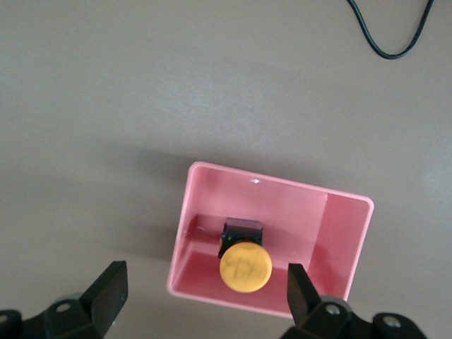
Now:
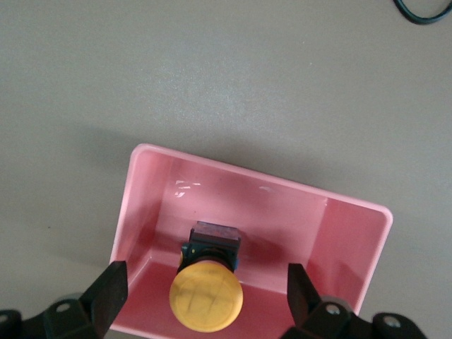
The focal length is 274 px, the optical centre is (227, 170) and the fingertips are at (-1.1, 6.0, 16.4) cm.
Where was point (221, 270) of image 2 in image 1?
[256, 247]
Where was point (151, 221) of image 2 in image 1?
[194, 219]
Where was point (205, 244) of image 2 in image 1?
[237, 233]
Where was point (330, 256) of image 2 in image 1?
[330, 238]
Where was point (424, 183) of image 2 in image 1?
[402, 178]
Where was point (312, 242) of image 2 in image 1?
[317, 229]
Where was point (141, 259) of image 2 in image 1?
[186, 249]
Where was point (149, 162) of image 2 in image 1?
[198, 174]
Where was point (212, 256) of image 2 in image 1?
[245, 239]
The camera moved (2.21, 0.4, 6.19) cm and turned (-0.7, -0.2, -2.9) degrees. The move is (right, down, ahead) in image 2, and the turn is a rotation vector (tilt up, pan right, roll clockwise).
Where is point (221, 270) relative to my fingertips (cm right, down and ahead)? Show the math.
Match in image 1: (256, 247)
Lens distortion: small
With the camera's turn undone = (256, 247) rotated by (0.7, 0.2, 2.9) degrees = (253, 245)
Disparity in x = 253 − 221 = 32 px
Pixels from centre = 253 − 227 = 26 px
Depth = (focal length × move right − pixels from centre × move ahead) ÷ disparity = (274 × 2.21 − 26 × 6.19) ÷ 32 = (605.54 − 160.94) ÷ 32 = 444.6 ÷ 32 = 13.9 cm
Right of the camera = (x − centre x) × depth ÷ focal length = (221 − 227) × 13.9 ÷ 274 = -0.3 cm
Down from the camera = (y − centre y) × depth ÷ focal length = (270 − 170) × 13.9 ÷ 274 = 5.1 cm
Offset = (right, down, depth) − fingertips = (-0.3, 5.1, 13.9) − (-1.1, 6.0, 16.4) = (0.8, -0.9, -2.5) cm
Between the fingers? maybe
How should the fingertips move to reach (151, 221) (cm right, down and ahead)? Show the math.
Match in image 1: (194, 219)
Lens distortion: small
With the camera's turn undone = (194, 219) rotated by (0.7, 0.2, 2.9) degrees = (193, 214)
Disparity in x = 193 − 151 = 42 px
Pixels from centre = 193 − 227 = -34 px
Depth = (focal length × move right − pixels from centre × move ahead) ÷ disparity = (274 × 2.21 − (-34) × 6.19) ÷ 42 = (605.54 − (-210.46)) ÷ 42 = 816 ÷ 42 = 19.4 cm
Right of the camera = (x − centre x) × depth ÷ focal length = (151 − 227) × 19.4 ÷ 274 = -5.4 cm
Down from the camera = (y − centre y) × depth ÷ focal length = (221 − 170) × 19.4 ÷ 274 = 3.6 cm
Offset = (right, down, depth) − fingertips = (-5.4, 3.6, 19.4) − (-1.1, 6.0, 16.4) = (-4.3, -2.4, 3.0) cm
Between the fingers? no
